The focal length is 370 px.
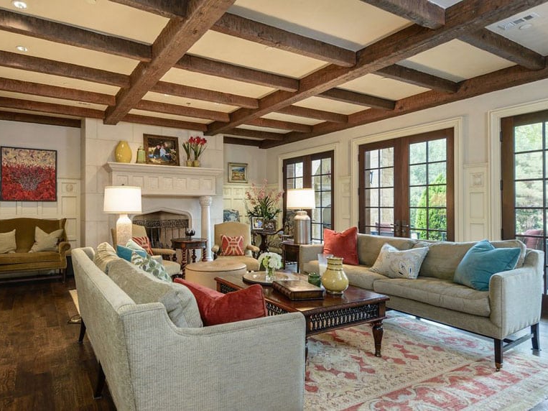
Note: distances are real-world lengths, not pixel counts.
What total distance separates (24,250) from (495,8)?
6318 mm

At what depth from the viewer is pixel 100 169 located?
5.73 meters

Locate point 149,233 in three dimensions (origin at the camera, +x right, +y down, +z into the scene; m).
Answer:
(-2.18, 0.48, 6.45)

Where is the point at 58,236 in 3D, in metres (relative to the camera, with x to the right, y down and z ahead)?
(-3.31, 0.48, 5.61)

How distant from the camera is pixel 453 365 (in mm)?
2637

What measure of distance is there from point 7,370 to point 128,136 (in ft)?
13.8

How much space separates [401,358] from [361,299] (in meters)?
0.53

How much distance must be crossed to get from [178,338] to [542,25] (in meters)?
3.66

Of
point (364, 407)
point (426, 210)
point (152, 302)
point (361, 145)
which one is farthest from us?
point (361, 145)

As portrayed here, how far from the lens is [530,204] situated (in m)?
4.08

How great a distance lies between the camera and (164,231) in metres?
6.59

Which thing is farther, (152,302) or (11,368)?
(11,368)

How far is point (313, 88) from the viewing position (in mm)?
4124

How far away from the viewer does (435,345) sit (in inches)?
117

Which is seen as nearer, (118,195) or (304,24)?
(304,24)

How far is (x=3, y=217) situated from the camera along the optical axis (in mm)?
5595

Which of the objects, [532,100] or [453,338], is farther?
[532,100]

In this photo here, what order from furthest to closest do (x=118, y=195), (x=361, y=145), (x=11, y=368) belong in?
(x=361, y=145) → (x=118, y=195) → (x=11, y=368)

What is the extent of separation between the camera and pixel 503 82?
13.5ft

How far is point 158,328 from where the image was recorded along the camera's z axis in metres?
1.34

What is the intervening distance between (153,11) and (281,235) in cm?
519

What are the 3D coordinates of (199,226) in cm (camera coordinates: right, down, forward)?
(-138, 39, 682)

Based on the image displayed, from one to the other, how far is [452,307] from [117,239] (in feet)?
11.2
